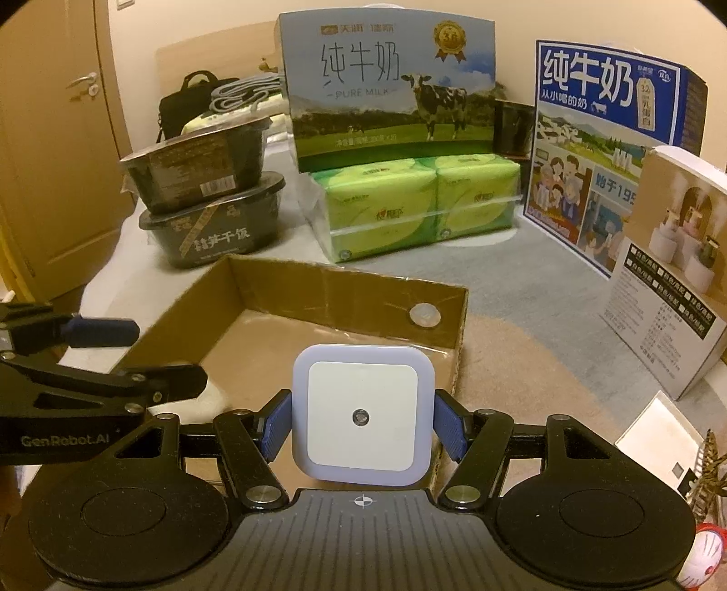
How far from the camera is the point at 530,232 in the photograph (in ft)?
1.378

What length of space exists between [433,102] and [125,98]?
141.3 centimetres

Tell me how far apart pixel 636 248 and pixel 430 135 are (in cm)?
27.4

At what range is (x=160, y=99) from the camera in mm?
1010

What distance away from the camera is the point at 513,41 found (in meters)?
0.901

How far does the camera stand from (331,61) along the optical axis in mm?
291

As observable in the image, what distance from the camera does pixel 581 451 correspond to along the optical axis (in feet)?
0.229

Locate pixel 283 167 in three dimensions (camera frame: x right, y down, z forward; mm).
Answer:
(-113, -211, 448)

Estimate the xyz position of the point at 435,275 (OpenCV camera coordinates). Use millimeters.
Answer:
(78, -42, 355)

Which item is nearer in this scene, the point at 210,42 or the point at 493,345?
the point at 493,345

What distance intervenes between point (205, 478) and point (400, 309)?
0.185 m

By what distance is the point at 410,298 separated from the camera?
0.252m

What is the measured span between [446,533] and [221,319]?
28.5cm

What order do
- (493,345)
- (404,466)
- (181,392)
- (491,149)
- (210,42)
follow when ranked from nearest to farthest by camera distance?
(404,466) → (181,392) → (493,345) → (491,149) → (210,42)

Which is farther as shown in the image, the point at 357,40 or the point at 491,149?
the point at 491,149

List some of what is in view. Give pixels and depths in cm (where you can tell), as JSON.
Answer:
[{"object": "night light", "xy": [362, 415], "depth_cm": 12.6}, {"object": "white box", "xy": [673, 273]}, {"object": "blue milk box", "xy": [605, 150], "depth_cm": 28.0}, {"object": "tissue pack", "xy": [418, 205], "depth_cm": 36.1}, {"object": "milk carton", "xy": [386, 87], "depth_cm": 32.4}, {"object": "tray", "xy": [346, 291], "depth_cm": 26.7}]

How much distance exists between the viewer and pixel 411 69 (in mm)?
316

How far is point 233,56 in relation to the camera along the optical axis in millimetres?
987
